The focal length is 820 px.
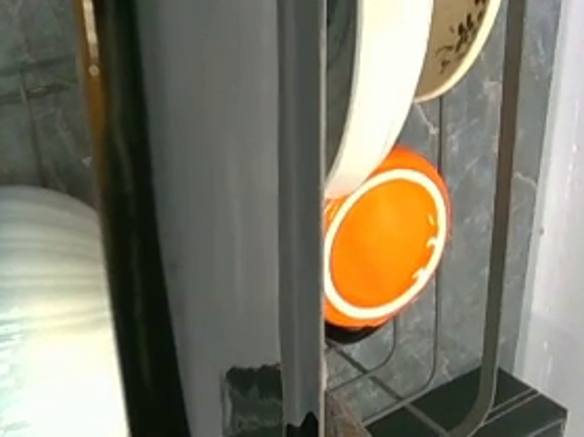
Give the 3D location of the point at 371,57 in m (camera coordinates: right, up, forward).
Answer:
(0.022, 0.043, 0.228)

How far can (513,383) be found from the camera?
60.4cm

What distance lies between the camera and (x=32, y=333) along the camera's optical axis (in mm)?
262

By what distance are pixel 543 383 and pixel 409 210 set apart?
0.391m

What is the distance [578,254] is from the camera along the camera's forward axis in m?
0.622

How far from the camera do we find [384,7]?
22.1cm

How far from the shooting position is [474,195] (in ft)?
1.818

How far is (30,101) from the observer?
357 millimetres

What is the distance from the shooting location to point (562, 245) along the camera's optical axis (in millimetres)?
631

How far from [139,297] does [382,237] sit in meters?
0.294

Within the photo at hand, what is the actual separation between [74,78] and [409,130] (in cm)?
21.2

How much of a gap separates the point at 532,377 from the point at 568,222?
146mm

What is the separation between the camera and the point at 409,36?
0.230 meters

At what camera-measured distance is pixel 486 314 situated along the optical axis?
587 mm

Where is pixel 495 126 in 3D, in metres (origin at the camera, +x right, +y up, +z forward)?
(0.133, 0.059, 0.544)

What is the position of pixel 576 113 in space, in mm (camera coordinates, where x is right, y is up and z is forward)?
(201, 73, 588)
